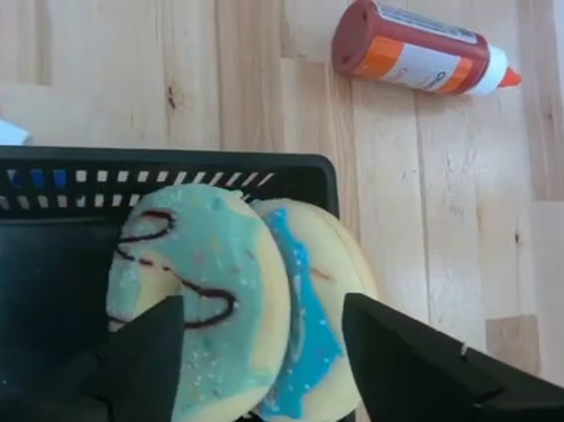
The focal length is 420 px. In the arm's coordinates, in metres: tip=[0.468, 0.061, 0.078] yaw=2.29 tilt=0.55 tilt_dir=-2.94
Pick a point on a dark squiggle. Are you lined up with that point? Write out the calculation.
Dark squiggle: pixel (230, 304)
Going straight down, the gripper lands at: (252, 307)
Gap right in the picture: about -0.006 m
Gap up in the picture: about 0.001 m
Picture right, in the arm's axes = (cos(yaw), sin(yaw)) = (cos(2.29), sin(2.29)) = (-0.659, 0.752)
Picture up, in the arm's axes = (-sin(yaw), cos(yaw)) = (-0.752, -0.659)
Move = gap right * picture right + gap up * picture up = -0.006 * (-0.659, 0.752) + 0.001 * (-0.752, -0.659) = (0.003, -0.005) m
Target = tip + move = (0.468, 0.061) + (0.003, -0.005) = (0.471, 0.056) m
Distance to move = sqrt(0.003^2 + (-0.005)^2) = 0.006 m
Lined up (within 0.02 m)? 0.006 < 0.02, so yes
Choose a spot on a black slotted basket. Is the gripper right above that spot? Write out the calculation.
Black slotted basket: pixel (73, 168)
Going straight down, the gripper lands at: (252, 307)
Gap right in the picture: about -0.053 m
Gap up in the picture: about 0.046 m
Picture right, in the arm's axes = (cos(yaw), sin(yaw)) = (cos(2.29), sin(2.29)) = (-0.659, 0.752)
Picture up, in the arm's axes = (-sin(yaw), cos(yaw)) = (-0.752, -0.659)
Move = gap right * picture right + gap up * picture up = -0.053 * (-0.659, 0.752) + 0.046 * (-0.752, -0.659) = (0.000, -0.070) m
Target = tip + move = (0.468, 0.061) + (0.000, -0.070) = (0.468, -0.009) m
Distance to move = sqrt(0.000^2 + (-0.070)^2) = 0.070 m
Lined up (within 0.02 m)? 0.070 >= 0.02, so no
